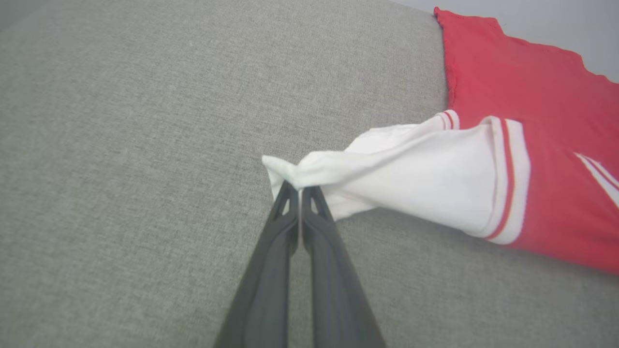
Input: What's the camera depth reading for the surface at (168, 142)? Reply in plain English.
Output: Depth: 15.0 centimetres.
Input: Can you measure the surface at (168, 142) to the surface at (261, 64)? Reply in plain English.
Output: Approximately 9.9 centimetres.
Input: What depth would a depth sensor at the camera report for the surface at (305, 33)? Reply in plain English.
Output: About 23.5 centimetres.
Input: Find the distance between the surface at (261, 64) and the camera. Reply in plain English.
Output: It's roughly 19.8 centimetres from the lens.
Input: What's the straight distance from the surface at (110, 278) over to the surface at (345, 113)? Reply in plain English.
Output: Estimated: 17.3 centimetres.
Input: depth check: the surface at (110, 278) beyond the surface at (345, 113)? (Y/N)
Output: N
